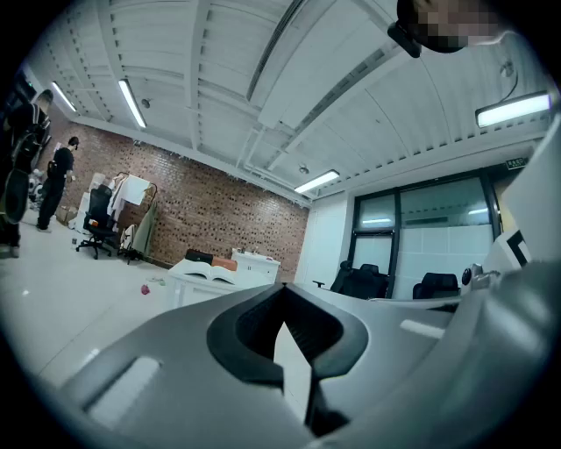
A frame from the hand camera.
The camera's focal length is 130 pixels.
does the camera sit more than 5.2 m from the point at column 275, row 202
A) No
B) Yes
A)
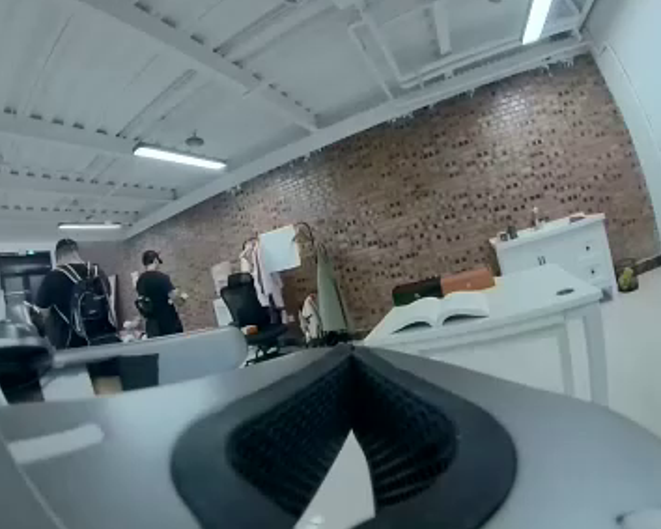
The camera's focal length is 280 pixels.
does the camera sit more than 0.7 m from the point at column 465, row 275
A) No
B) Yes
B)
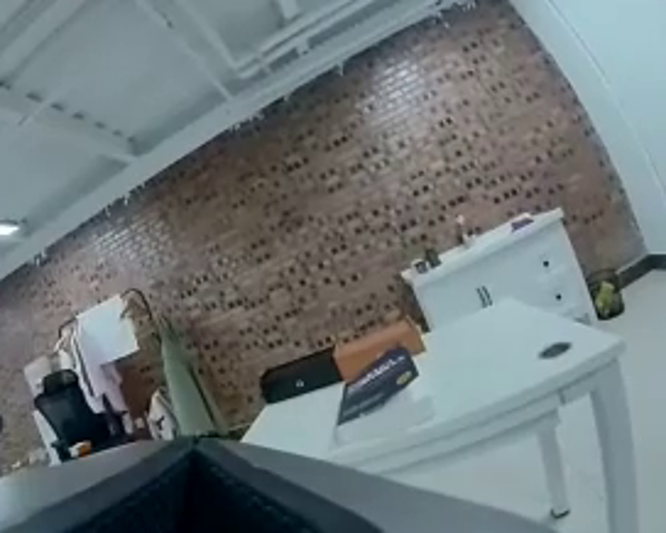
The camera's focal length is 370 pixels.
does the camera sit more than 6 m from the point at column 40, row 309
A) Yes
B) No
B)
